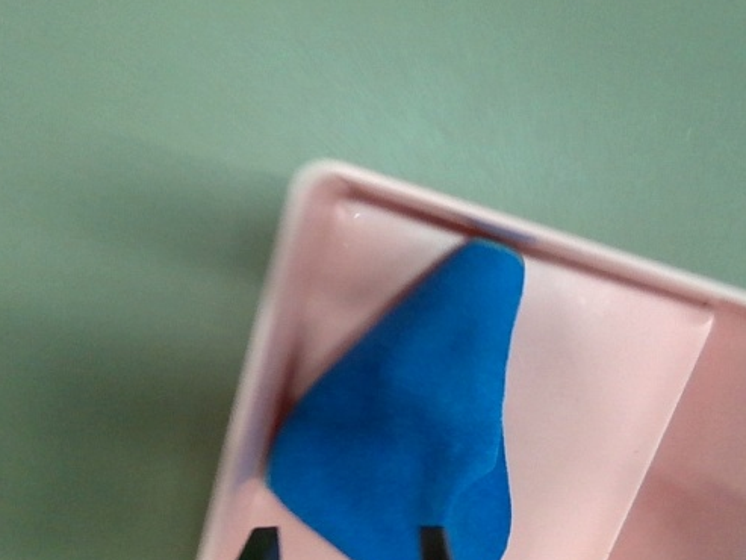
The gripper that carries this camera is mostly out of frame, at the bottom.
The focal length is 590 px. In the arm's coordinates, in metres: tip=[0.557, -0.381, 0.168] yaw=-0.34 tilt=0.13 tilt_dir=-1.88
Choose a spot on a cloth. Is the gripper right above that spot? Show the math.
Cloth: pixel (407, 424)
Where the gripper would land: (362, 396)
Gap right in the picture ≈ 0.023 m
Gap up in the picture ≈ -0.010 m
Picture right, in the arm's axes = (cos(yaw), sin(yaw)) = (cos(-0.34), sin(-0.34)) = (0.943, -0.333)
Picture up, in the arm's axes = (-sin(yaw), cos(yaw)) = (0.333, 0.943)
Move = gap right × picture right + gap up × picture up = 0.023 × (0.943, -0.333) + (-0.010) × (0.333, 0.943) = (0.018, -0.017) m
Goal = tip + move = (0.557, -0.381) + (0.018, -0.017) = (0.575, -0.398) m
Distance to move = √(0.018² + (-0.017)²) = 0.025 m
Lined up (within 0.02 m)? 0.025 ≥ 0.02, so no
